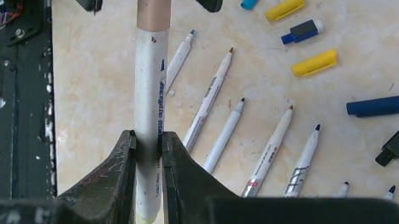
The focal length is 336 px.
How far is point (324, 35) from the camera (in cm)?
32.6
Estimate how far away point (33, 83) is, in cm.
47.6
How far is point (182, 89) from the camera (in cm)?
37.2
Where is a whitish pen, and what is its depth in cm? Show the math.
Pixel: (149, 82)
Opposite edges: (135, 82), (165, 84)
Size in pixels = sqrt((165 - 135)^2 + (84 - 82)^2) = 30 px
Actual size ≈ 1.2 cm
Depth = focal length * actual size / size in pixels = 336 * 1.2 / 30 = 13.4 cm
